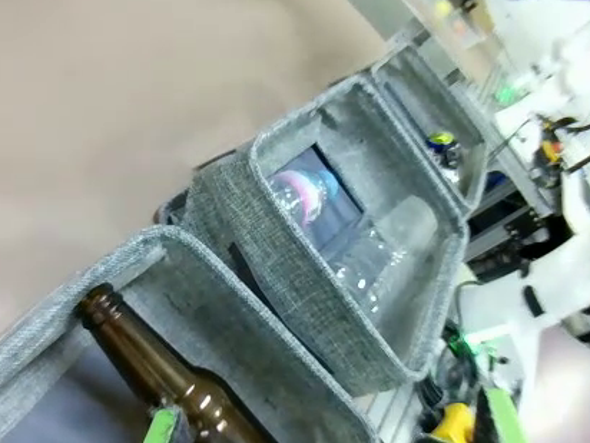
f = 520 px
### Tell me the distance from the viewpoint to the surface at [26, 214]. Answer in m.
around 0.336 m

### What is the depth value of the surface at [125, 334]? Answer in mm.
around 268 mm

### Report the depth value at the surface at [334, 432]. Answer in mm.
around 352 mm

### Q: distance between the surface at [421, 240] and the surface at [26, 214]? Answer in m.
around 0.435 m

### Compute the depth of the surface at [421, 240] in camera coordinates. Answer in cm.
around 60.5 cm

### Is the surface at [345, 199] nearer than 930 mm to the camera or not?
yes

